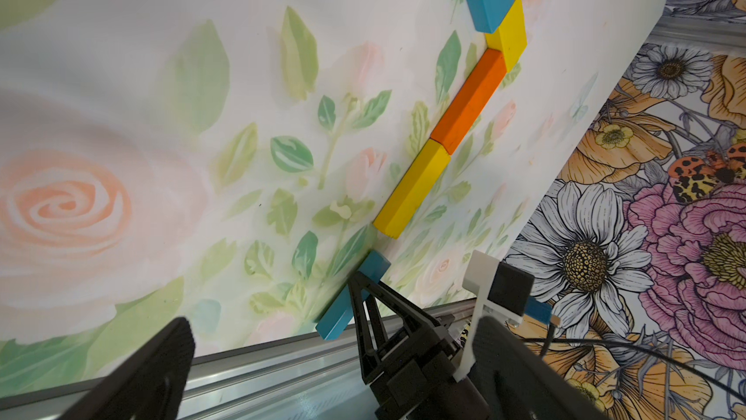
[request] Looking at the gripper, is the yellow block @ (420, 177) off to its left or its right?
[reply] right
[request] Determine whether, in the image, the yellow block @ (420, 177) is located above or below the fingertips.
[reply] above
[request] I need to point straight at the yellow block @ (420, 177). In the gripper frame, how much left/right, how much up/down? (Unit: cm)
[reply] right by 7.1, then down by 3.2
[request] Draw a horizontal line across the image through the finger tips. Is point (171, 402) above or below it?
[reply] below
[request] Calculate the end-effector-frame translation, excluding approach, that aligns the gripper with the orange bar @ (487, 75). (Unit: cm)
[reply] right by 12.7, then up by 4.2
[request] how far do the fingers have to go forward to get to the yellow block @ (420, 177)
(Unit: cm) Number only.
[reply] 15.9
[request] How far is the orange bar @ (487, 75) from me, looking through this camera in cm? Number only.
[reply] 24.9
